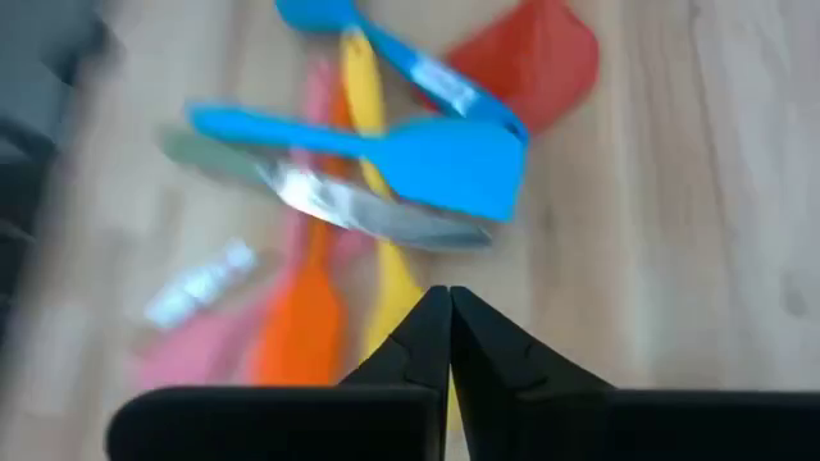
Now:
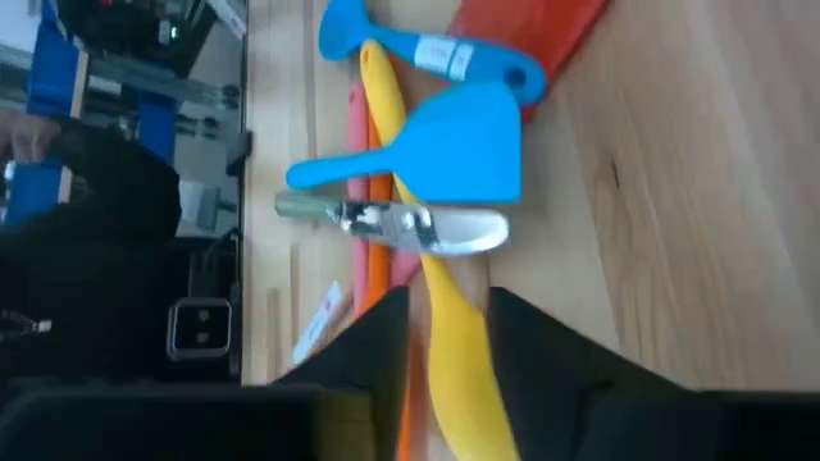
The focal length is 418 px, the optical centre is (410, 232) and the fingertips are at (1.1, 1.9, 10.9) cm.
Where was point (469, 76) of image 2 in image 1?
[471, 113]
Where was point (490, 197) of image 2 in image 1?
[480, 213]
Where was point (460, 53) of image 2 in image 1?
[466, 93]
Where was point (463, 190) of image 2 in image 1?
[456, 200]
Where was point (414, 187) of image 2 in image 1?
[395, 182]
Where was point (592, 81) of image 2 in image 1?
[554, 151]
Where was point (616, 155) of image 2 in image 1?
[556, 210]
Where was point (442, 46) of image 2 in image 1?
[447, 78]
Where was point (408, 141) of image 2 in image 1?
[402, 141]
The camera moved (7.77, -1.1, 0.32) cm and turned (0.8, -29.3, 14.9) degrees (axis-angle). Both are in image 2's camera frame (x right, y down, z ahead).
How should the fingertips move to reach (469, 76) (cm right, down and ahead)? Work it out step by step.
In image 1: (471, 113)
Lens distortion: small
Corrected for the turn = (471, 113) rotated by (-0.8, 29.3, -14.9) degrees = (683, 48)
Parallax in x = 683 - 469 = 214 px
Pixels from centre = 683 - 410 = 273 px
Depth = (focal length · move right - pixels from centre · move ahead) / parallax = (418 · 7.77 - 273 · 0.32) / 214 = (3247.86 - 87.36) / 214 = 3160.5 / 214 = 14.8 cm
Right of the camera = (x - centre x) · depth / focal length = (469 - 410) · 14.8 / 418 = 2.1 cm
Down from the camera = (y - centre y) · depth / focal length = (76 - 232) · 14.8 / 418 = -5.5 cm
From the fingertips = (right, down, depth) - fingertips = (2.1, -5.5, 14.8) - (1.1, 1.9, 10.9) = (1.0, -7.4, 3.9) cm
Would closing now pinch that exact spot? no
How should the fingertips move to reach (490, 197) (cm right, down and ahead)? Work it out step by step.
In image 1: (480, 213)
Lens distortion: small
Corrected for the turn = (480, 213) rotated by (-0.8, 29.3, -14.9) degrees = (733, 160)
Parallax in x = 733 - 490 = 243 px
Pixels from centre = 733 - 410 = 323 px
Depth = (focal length · move right - pixels from centre · move ahead) / parallax = (418 · 7.77 - 323 · 0.32) / 243 = (3247.86 - 103.36) / 243 = 3144.5 / 243 = 12.9 cm
Right of the camera = (x - centre x) · depth / focal length = (490 - 410) · 12.9 / 418 = 2.5 cm
Down from the camera = (y - centre y) · depth / focal length = (197 - 232) · 12.9 / 418 = -1.1 cm
From the fingertips = (right, down, depth) - fingertips = (2.5, -1.1, 12.9) - (1.1, 1.9, 10.9) = (1.4, -3.0, 2.0) cm
Would closing now pinch that exact spot? no
